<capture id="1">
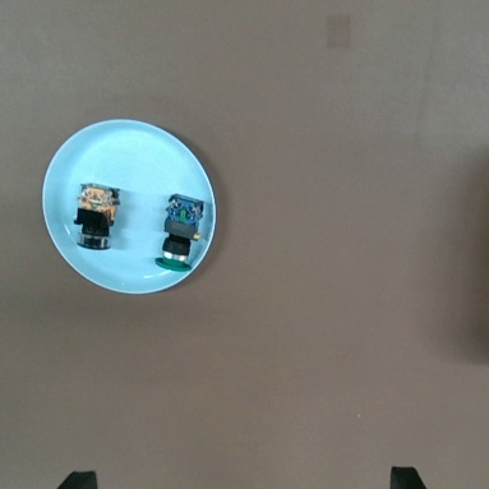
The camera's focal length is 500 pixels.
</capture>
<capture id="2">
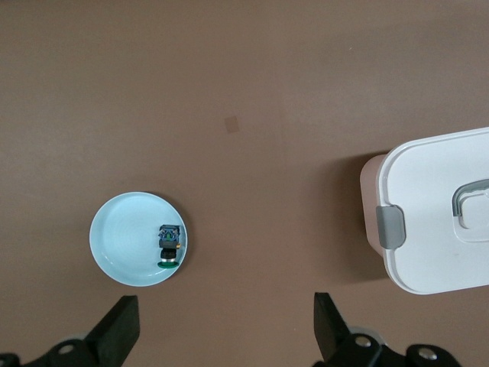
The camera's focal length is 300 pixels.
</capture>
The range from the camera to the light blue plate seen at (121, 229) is 572 millimetres.
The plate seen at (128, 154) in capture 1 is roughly 186 millimetres across.
